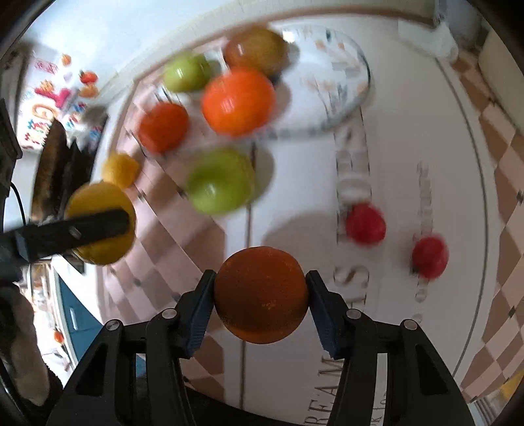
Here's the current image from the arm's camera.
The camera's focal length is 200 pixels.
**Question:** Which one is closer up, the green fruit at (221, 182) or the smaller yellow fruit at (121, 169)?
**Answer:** green fruit

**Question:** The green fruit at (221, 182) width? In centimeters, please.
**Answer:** 5.4

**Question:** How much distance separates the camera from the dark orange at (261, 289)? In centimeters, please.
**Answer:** 9.2

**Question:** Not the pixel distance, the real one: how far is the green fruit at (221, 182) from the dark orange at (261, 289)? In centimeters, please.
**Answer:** 7.8

